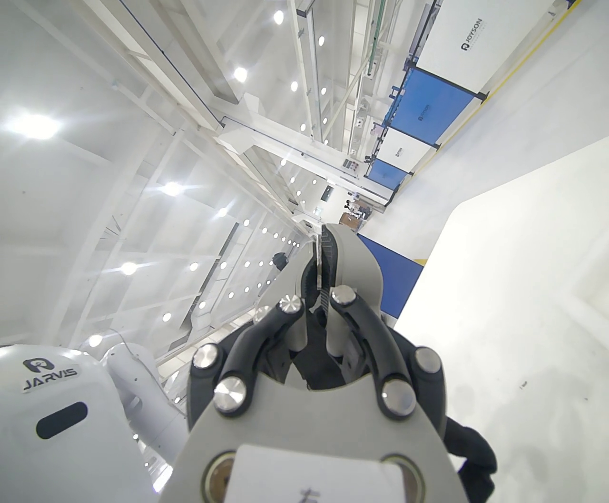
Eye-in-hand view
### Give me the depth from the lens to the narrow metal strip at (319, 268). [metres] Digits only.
0.12

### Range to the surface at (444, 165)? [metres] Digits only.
2.99

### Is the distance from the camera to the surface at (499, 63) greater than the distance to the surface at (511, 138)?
Yes

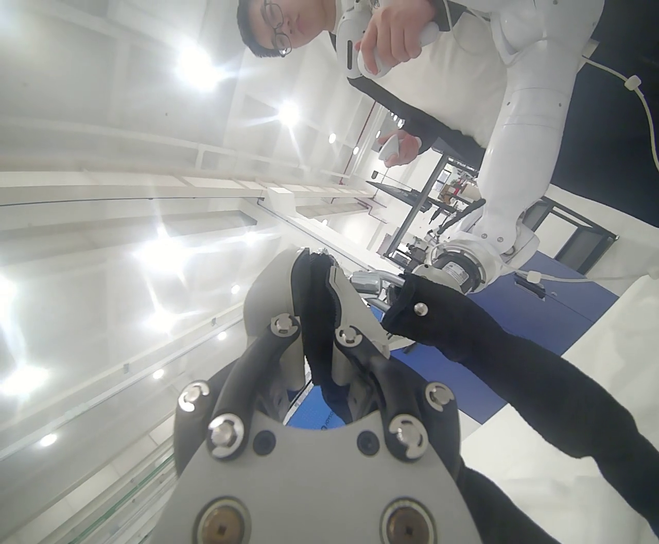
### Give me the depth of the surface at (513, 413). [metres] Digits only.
0.44

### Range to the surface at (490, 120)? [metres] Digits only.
0.50

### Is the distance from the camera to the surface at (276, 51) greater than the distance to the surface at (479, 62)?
Yes

